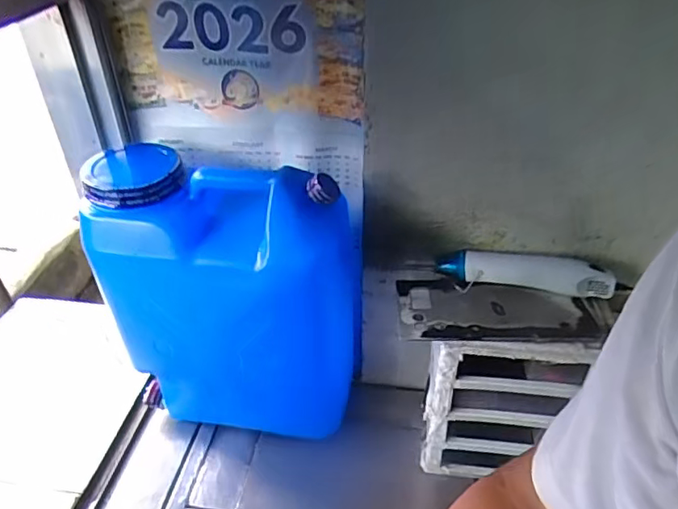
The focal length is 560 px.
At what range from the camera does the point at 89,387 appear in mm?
1140

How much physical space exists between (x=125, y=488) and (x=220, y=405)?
0.188m

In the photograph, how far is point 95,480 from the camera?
0.829m

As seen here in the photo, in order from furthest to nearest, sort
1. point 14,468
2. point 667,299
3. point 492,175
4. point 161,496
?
1. point 14,468
2. point 161,496
3. point 492,175
4. point 667,299

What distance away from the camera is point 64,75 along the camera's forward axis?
72.7 centimetres

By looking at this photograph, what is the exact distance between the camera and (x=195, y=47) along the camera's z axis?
28.34 inches

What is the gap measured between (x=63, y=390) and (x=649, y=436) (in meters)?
1.159

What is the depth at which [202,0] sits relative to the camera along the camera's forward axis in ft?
2.232

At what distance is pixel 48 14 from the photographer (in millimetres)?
688

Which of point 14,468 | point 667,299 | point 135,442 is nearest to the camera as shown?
point 667,299

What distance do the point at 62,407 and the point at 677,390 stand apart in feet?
3.846

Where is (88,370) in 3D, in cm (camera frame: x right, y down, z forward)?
(-52.6, 24.5, 115.5)

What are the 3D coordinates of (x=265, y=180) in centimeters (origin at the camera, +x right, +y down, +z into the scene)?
(-8.6, -8.6, 65.6)

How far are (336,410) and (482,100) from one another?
49.5 cm

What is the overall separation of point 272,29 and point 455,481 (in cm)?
65.8

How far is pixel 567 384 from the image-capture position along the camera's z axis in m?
0.682

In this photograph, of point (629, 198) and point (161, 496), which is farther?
point (161, 496)

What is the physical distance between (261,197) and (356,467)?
0.447 metres

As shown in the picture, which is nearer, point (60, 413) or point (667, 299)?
point (667, 299)

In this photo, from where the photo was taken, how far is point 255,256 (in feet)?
2.173

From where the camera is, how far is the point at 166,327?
0.730 meters

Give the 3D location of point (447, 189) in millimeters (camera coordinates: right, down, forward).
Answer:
(140, -82, 726)

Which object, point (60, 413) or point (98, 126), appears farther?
point (60, 413)
